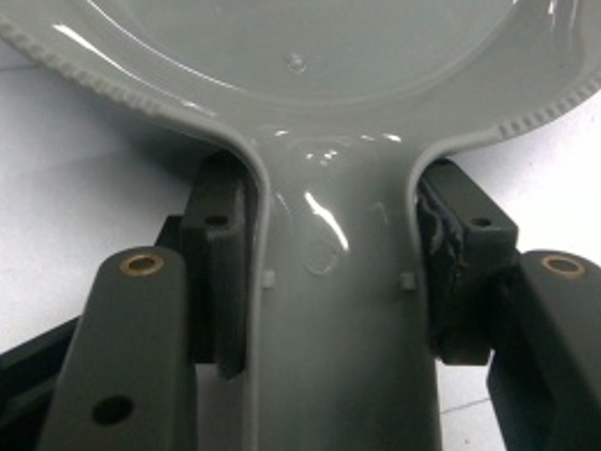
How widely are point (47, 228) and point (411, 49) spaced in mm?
95

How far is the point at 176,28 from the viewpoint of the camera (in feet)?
0.377

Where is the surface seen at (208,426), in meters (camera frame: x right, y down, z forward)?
(-0.019, 0.042, 0.102)

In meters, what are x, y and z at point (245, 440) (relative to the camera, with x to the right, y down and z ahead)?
(-0.009, 0.036, 0.083)

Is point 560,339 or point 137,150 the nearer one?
point 560,339

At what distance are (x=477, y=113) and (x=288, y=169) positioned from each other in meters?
0.042

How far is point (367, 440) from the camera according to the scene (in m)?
0.082

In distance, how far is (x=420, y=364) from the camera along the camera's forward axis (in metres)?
0.087

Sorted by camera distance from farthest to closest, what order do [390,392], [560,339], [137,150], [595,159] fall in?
[595,159], [137,150], [390,392], [560,339]

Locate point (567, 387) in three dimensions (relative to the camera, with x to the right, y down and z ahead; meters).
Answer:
(0.032, 0.020, 0.061)

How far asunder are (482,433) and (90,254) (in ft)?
0.311

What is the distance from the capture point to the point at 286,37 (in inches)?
4.72

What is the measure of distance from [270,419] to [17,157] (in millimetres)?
76

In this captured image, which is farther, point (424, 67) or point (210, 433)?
point (424, 67)

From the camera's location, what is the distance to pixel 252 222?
0.317ft

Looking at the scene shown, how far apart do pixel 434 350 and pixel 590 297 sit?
2.8cm

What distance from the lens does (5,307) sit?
0.099 metres

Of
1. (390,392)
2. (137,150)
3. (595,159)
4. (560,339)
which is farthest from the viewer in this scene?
(595,159)

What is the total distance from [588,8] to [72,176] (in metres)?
0.126

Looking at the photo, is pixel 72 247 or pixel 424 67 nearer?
pixel 72 247

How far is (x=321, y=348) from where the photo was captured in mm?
88

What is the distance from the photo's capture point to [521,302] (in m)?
0.075

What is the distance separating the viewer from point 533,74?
113mm
